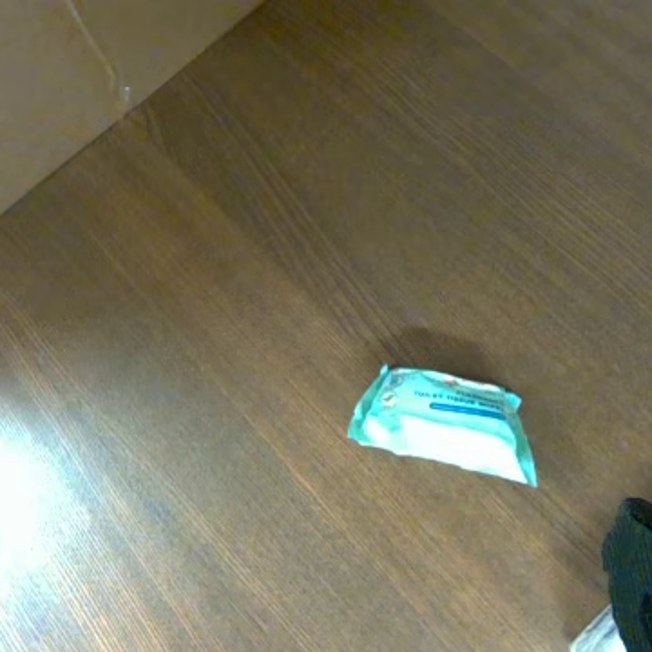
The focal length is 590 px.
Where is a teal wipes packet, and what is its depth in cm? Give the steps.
Pixel: (439, 417)
Edge pixels: (361, 399), (525, 438)
Size in the image = √((525 − 361)² + (438 − 399)²) = 169 px
Real size ≈ 11.2 cm
Distance = focal length × real size / size in the image = 590 × 11.2 / 169 = 39.1 cm
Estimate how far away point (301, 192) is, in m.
0.502
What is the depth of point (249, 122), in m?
0.528
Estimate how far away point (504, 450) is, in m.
0.376
